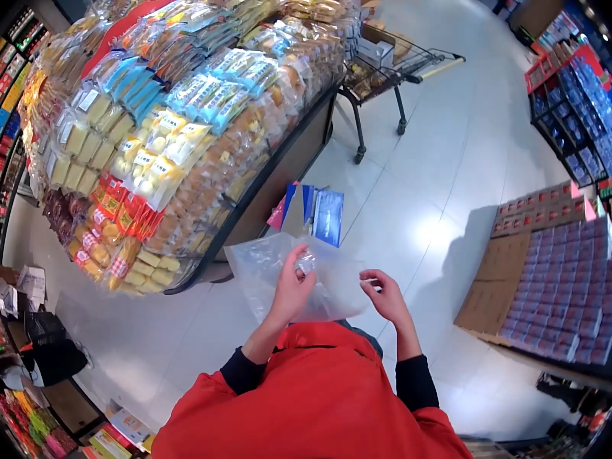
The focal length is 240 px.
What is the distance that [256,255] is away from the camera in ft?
2.088

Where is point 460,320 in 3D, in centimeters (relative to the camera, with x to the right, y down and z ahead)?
(116.4, 68.6, 139.7)

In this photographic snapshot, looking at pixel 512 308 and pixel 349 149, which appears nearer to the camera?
pixel 512 308

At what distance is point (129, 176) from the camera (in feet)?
1.582

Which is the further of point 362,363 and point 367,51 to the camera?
point 367,51

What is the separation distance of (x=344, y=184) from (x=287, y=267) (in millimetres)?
1316

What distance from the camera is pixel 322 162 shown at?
166.2cm

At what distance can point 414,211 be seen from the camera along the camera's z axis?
66.35 inches

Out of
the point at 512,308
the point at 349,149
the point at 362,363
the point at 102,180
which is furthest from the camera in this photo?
the point at 349,149

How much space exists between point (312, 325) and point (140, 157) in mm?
650

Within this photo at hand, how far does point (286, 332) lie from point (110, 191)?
0.644 m

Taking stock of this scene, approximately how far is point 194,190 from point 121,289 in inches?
15.31

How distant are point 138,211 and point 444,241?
6.220 ft

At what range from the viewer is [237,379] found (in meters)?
0.418

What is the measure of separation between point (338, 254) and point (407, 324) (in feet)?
3.909

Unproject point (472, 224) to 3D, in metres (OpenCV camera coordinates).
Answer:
(1.402, -0.044, 1.629)

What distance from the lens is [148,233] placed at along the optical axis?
526 millimetres

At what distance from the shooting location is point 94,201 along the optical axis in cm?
48.5

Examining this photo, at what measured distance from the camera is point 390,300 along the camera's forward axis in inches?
19.02

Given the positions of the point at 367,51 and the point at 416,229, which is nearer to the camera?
the point at 367,51

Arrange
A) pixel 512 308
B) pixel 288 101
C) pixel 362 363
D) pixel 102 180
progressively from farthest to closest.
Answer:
pixel 512 308 → pixel 288 101 → pixel 102 180 → pixel 362 363

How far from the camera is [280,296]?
41.5 cm

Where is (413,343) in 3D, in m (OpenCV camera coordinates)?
(0.235, 0.248, 0.433)
